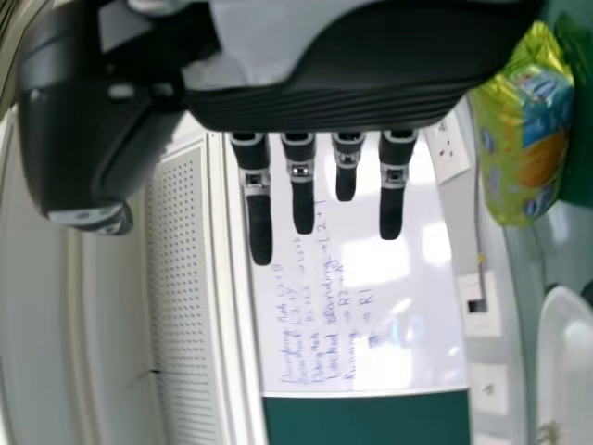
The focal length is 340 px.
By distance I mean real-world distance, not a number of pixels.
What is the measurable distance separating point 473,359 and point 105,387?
0.86 m

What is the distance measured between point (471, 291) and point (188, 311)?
2.231 ft

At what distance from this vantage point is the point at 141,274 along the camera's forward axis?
0.94 meters

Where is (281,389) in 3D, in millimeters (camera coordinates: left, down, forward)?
(92, 383, 717)

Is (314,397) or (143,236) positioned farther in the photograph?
(143,236)

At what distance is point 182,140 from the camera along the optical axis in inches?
36.39

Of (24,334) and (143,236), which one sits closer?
(24,334)

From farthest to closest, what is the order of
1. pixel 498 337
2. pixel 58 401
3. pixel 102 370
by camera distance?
pixel 102 370, pixel 58 401, pixel 498 337

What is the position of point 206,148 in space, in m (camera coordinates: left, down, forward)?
(0.308, -0.185, 0.879)

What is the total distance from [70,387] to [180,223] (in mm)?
514

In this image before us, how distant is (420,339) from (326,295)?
208 millimetres

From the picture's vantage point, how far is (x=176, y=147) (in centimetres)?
93.4

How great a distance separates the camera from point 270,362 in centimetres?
73.5

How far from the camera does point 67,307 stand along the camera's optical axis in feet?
2.24

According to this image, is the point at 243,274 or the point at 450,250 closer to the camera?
the point at 450,250

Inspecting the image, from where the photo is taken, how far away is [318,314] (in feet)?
2.31

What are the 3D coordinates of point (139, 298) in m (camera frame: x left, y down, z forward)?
(0.531, 0.231, 0.912)

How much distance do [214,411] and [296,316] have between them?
0.35 metres

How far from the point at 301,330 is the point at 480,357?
0.37 m

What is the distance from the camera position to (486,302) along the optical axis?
0.49 meters

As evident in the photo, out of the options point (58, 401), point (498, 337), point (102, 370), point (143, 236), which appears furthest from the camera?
point (143, 236)

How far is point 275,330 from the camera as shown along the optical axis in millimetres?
738

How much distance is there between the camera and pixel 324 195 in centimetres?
72.1
